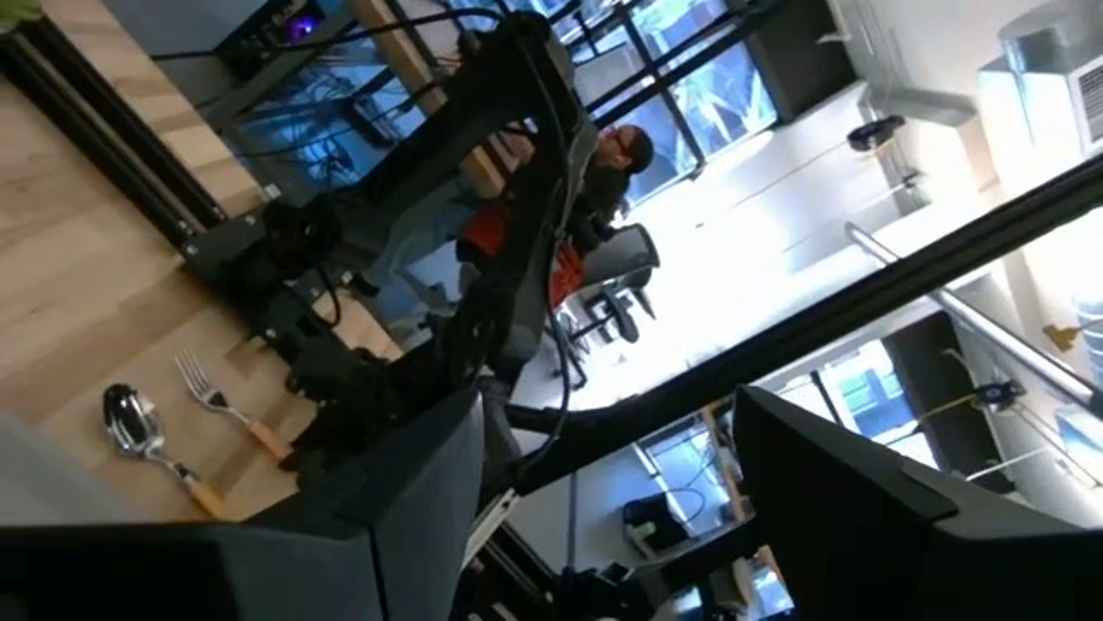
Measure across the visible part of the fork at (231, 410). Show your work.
Real span: about 13.2 cm
Edges: (176, 356), (280, 459)
Apparent span = sqrt((280 - 176)^2 + (459 - 356)^2) = 146 px
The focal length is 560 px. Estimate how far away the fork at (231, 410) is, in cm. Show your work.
Distance = focal length * real span / apparent span = 560 * 13.2 / 146 = 50.6 cm
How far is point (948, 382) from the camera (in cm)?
438.5
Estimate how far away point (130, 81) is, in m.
0.60
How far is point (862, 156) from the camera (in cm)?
421.3
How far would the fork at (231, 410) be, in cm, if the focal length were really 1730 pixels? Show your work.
Distance = focal length * real span / apparent span = 1730 * 13.2 / 146 = 156.4 cm
